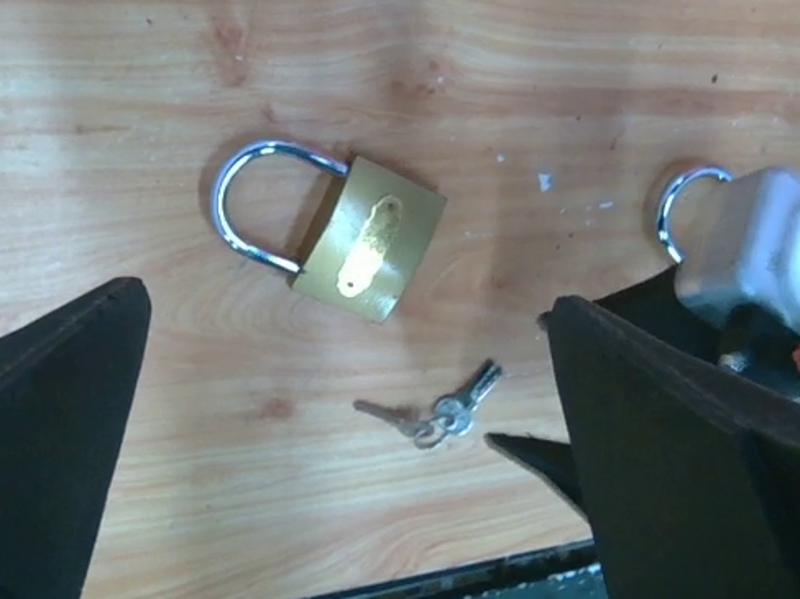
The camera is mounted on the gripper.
What is the depth value of the key seen at (x=455, y=406) in centimetres? Reply in plain English. Relative to the camera, the key seen at (x=455, y=406) sits at a depth of 37.0cm.
Width of the brass padlock please. Use centimetres. Reply in plain English. The brass padlock measures 5.4cm across.
From end to end, how long is the brass padlock in centimetres? Reply in plain English. The object referred to as the brass padlock is roughly 9.9cm long.
In three-dimensional space, how far apart are the key seen at (x=455, y=406) and the brass padlock seen at (x=358, y=266) in centimetres? Reply in plain English. The straight-line distance between the key seen at (x=455, y=406) and the brass padlock seen at (x=358, y=266) is 10.6cm.
what is distance of the brass padlock to the camera
Use centimetres. Reply in plain English. Looking through the camera, the brass padlock is about 31.9cm away.
